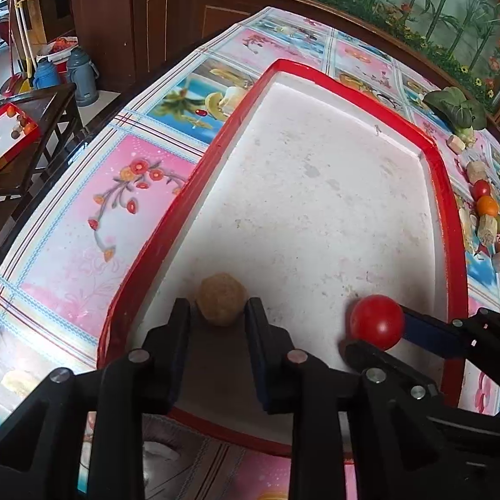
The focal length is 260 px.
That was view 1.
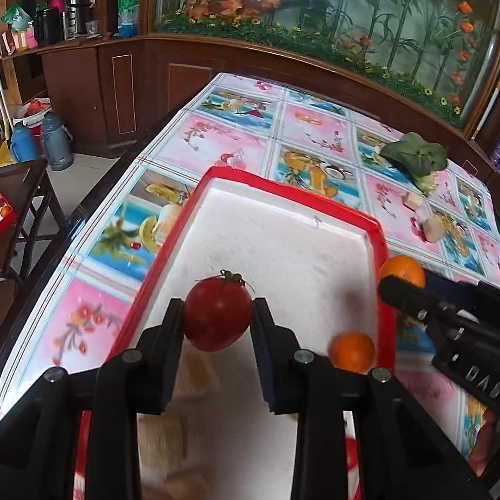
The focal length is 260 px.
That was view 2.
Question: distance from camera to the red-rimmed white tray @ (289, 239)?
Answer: 25.4 cm

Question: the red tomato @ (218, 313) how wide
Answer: 2.8 cm

